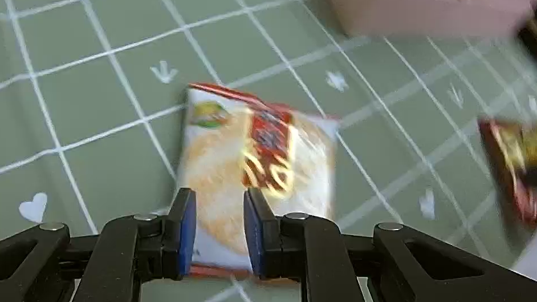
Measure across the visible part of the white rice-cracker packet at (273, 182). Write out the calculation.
Actual size ≈ 7.8 cm
Opposite edges: (179, 172), (332, 189)
Size in the image = √((332 − 179)² + (189 − 172)²) = 154 px
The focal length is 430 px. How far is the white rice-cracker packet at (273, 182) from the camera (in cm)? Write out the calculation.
Distance from the camera = focal length × actual size ÷ size in the image = 430 × 7.8 ÷ 154 = 21.8 cm
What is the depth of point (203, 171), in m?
0.201
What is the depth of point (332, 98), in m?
0.263
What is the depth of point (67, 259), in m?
0.085
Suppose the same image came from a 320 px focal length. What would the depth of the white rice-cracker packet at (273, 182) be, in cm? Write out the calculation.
Distance from the camera = focal length × actual size ÷ size in the image = 320 × 7.8 ÷ 154 = 16.2 cm
